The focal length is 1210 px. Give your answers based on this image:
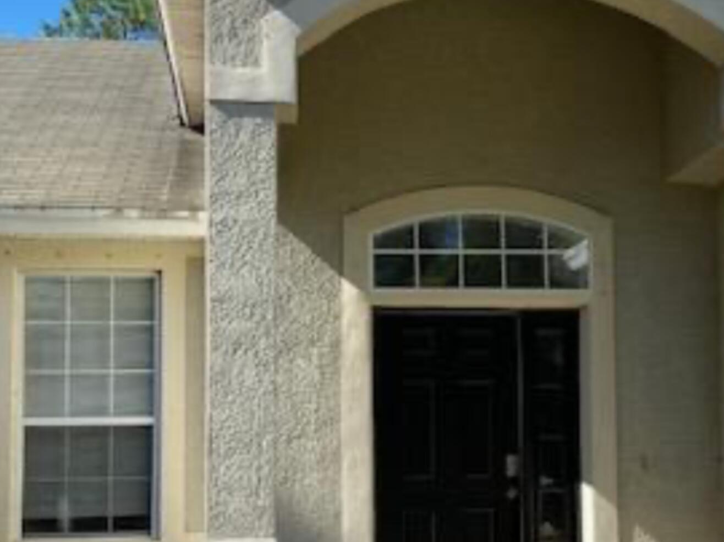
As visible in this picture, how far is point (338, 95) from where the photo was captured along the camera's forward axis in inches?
317

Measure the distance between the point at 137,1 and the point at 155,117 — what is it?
26308 millimetres

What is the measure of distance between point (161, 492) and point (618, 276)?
3.69 metres

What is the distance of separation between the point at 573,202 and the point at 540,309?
2.44 feet

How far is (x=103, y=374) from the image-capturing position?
361 inches

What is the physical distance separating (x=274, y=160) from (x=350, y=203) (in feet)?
5.02

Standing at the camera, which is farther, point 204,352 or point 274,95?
point 204,352

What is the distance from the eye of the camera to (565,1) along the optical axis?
828 centimetres

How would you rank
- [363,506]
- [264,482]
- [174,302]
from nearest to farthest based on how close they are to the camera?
1. [264,482]
2. [363,506]
3. [174,302]

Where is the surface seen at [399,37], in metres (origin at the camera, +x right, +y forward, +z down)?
(0.26, 8.15, -1.54)

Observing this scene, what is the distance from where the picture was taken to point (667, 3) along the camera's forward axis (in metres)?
6.77

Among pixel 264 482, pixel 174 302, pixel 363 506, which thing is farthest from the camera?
pixel 174 302

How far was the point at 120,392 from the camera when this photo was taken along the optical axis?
30.0 feet

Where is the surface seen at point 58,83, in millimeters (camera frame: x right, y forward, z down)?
(-2992, 12554, -1844)

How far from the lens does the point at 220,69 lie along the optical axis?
6.47 metres

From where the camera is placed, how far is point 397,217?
7.90 m

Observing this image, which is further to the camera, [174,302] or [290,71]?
[174,302]

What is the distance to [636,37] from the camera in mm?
8280

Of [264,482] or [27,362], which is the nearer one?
[264,482]

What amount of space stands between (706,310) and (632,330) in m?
0.54

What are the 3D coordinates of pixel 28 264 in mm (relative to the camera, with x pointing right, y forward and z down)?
(-2421, 9156, -35)

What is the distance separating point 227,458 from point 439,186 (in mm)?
2643

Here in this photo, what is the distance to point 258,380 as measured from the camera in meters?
6.23
